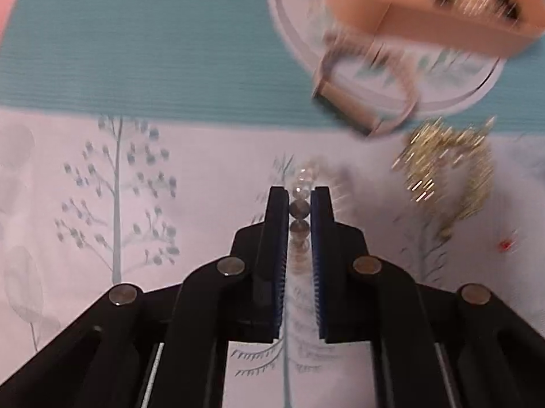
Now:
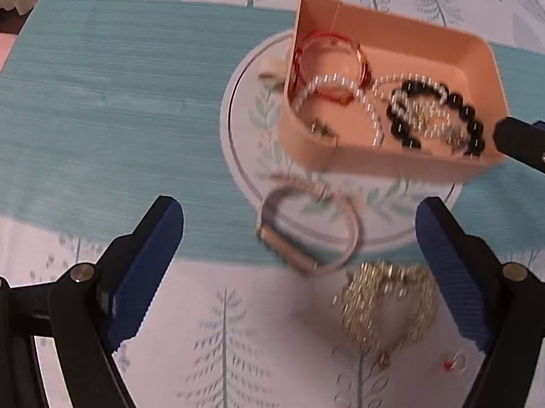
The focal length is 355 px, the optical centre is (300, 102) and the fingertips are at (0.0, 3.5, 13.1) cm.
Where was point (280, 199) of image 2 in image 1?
[335, 61]
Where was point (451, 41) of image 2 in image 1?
out of view
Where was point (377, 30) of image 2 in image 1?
out of view
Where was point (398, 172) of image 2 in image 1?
[447, 41]
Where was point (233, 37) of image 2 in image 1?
out of view
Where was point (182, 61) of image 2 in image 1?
out of view
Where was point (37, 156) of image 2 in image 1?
[68, 45]
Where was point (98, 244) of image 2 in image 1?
[142, 120]
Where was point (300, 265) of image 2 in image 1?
[361, 122]
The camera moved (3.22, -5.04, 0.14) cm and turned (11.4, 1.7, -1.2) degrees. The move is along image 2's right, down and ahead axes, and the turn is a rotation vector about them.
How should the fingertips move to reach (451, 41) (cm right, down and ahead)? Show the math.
Match in image 1: out of view, so can't triangulate
Depth ≈ 33.1 cm
Right of the camera ≈ 15.2 cm
Down from the camera ≈ -6.2 cm
Offset = (right, down, depth) - fingertips = (15.2, -6.2, 33.1) - (0.0, 3.5, 13.1) = (15.2, -9.7, 20.0) cm
Between the fingers? no
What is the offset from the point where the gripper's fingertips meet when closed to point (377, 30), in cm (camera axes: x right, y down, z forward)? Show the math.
Match in image 1: out of view, so can't triangulate
Depth ≈ 33.3 cm
Right of the camera ≈ 7.4 cm
Down from the camera ≈ -7.0 cm
Offset = (right, down, depth) - fingertips = (7.4, -7.0, 33.3) - (0.0, 3.5, 13.1) = (7.4, -10.5, 20.2) cm
Between the fingers? no
